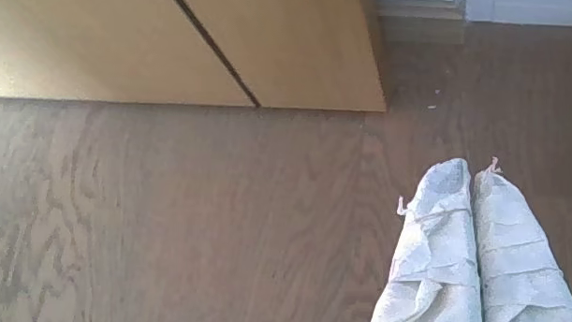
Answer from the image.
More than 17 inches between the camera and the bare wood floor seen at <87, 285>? yes
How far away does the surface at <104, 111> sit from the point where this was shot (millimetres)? Close to 833 millimetres.
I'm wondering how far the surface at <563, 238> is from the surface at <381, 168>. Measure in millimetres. roughly 229 millimetres
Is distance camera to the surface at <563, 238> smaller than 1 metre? yes
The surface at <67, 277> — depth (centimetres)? I'd say 78.0 centimetres.
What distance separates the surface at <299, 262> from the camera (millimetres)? Close to 719 millimetres.
